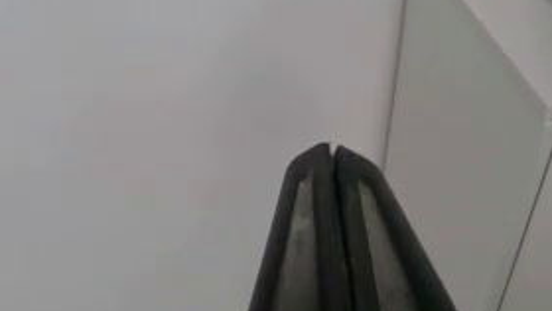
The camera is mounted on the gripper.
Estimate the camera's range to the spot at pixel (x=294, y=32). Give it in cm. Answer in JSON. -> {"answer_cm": 67.5}
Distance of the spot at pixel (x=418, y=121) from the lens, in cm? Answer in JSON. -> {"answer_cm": 64.0}
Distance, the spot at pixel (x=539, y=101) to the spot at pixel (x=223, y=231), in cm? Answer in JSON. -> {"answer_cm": 49.7}
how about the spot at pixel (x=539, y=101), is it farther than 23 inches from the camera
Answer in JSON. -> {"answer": false}
